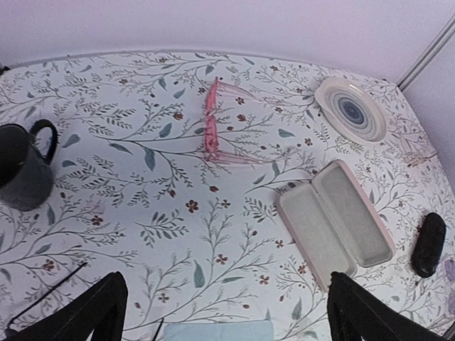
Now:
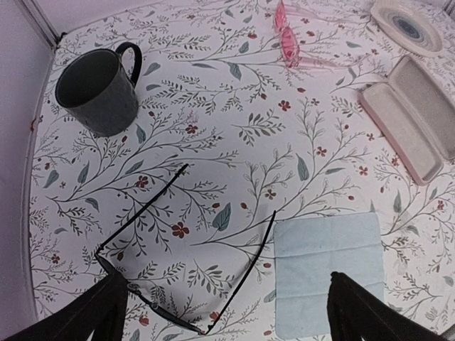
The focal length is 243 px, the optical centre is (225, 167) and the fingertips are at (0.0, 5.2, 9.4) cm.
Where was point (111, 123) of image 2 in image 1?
[23, 203]
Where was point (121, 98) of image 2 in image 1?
[32, 180]
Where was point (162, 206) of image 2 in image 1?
[65, 292]
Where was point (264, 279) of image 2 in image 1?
out of view
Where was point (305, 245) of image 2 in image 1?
out of view
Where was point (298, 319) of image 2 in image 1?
out of view
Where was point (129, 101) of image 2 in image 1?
[41, 180]
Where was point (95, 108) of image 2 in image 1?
[7, 193]
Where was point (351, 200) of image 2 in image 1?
[246, 309]
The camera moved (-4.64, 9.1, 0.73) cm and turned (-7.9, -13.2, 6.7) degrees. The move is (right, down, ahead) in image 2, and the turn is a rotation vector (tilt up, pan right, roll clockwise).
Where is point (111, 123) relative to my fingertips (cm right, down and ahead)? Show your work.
Match in image 1: (23, 203)
Lens distortion: too large to triangulate
Estimated depth ≈ 27.6 cm
Right of the camera ≈ -14.2 cm
Down from the camera ≈ -5.5 cm
From the fingertips = (right, down, depth) − fingertips = (-14.2, -5.5, 27.6) − (0.0, 5.2, 9.4) = (-14.2, -10.7, 18.2) cm
Between the fingers? no
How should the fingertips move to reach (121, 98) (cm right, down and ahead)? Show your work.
Match in image 1: (32, 180)
Lens distortion: too large to triangulate
Estimated depth ≈ 26.2 cm
Right of the camera ≈ -12.3 cm
Down from the camera ≈ -8.2 cm
From the fingertips = (right, down, depth) − fingertips = (-12.3, -8.2, 26.2) − (0.0, 5.2, 9.4) = (-12.3, -13.4, 16.8) cm
Between the fingers? no
